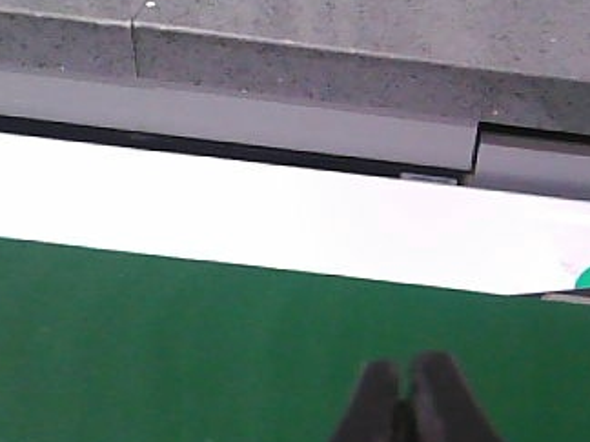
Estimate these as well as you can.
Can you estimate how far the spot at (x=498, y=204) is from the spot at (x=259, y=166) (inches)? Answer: ~6.3 in
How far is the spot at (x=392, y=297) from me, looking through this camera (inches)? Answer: ~16.0 in
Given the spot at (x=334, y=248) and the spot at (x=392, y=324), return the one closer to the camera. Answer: the spot at (x=392, y=324)
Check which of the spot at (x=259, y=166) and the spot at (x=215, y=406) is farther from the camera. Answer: the spot at (x=259, y=166)
